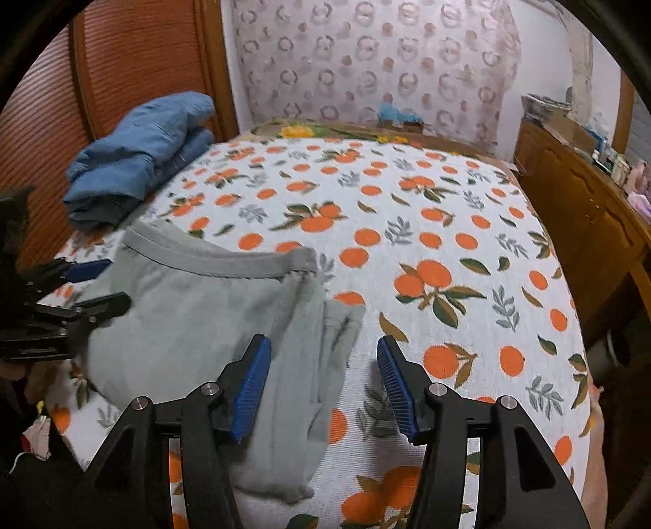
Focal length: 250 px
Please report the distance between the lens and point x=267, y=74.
The depth is 64 inches.
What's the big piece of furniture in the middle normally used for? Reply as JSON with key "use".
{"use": "sleeping"}
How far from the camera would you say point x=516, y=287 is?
7 inches, roughly.
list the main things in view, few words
bed, patterned sheet, folded garments, curtain, wooden cabinet, gripper jaws
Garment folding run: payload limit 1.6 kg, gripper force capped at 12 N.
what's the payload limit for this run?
1.6 kg
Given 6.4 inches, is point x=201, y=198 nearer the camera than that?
no
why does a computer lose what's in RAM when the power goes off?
RAM is volatile, so it needs constant power to hold its data.
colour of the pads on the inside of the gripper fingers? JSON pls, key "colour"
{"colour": "blue"}
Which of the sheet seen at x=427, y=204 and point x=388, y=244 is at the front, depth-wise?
That's point x=388, y=244.
